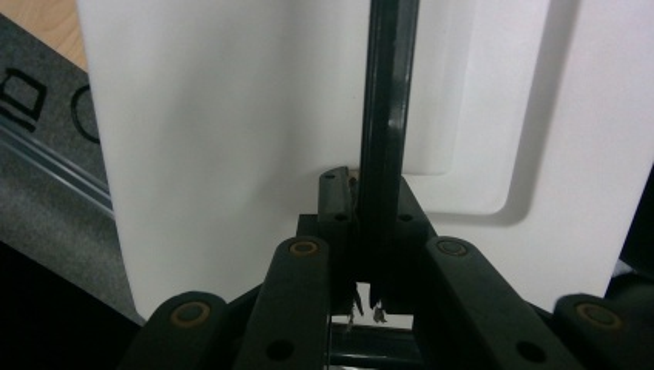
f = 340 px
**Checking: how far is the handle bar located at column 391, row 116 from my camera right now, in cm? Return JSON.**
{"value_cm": 7.0}

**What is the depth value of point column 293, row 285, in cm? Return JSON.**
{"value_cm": 6.3}

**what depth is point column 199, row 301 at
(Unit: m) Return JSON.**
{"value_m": 0.062}

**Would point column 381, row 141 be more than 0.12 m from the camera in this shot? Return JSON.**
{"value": false}

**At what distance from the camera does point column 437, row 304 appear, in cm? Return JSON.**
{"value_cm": 6.7}

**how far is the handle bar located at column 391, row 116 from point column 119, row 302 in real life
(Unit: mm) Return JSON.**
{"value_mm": 1309}

